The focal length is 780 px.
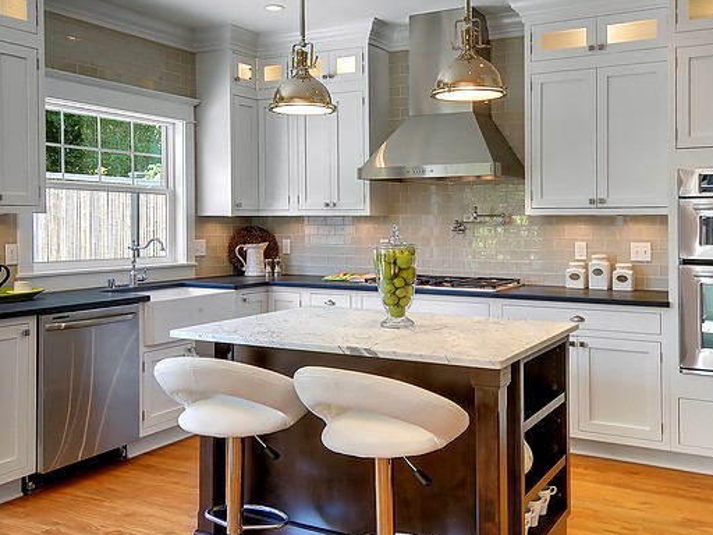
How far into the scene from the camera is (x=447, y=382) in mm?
2796

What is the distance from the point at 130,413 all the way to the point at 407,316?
6.49 ft

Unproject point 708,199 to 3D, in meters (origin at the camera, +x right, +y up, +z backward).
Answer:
(1.87, 0.36, -4.18)

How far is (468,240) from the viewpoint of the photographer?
5532 mm

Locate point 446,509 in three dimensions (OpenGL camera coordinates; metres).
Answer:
(0.32, -0.87, -2.84)

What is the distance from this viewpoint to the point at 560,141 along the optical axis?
4852 millimetres

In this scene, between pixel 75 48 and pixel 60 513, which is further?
pixel 75 48

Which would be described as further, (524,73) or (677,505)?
(524,73)

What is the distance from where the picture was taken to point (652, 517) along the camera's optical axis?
3.66 meters

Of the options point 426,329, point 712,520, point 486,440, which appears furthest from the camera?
point 712,520

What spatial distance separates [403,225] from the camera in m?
5.76

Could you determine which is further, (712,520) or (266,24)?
(266,24)

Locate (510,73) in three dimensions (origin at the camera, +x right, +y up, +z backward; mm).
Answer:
(1054, 1333, -5314)

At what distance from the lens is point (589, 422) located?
4557 millimetres

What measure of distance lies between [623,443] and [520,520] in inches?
80.6

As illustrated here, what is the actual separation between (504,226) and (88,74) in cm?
294

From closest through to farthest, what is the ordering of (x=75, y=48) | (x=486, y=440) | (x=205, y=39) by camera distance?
(x=486, y=440) → (x=75, y=48) → (x=205, y=39)

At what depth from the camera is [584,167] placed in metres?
4.79

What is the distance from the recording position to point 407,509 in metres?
2.91

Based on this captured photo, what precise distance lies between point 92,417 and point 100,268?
3.87ft

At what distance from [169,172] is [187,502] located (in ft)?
8.66

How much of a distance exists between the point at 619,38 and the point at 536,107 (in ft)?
2.12

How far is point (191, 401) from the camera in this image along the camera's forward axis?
2.69 m
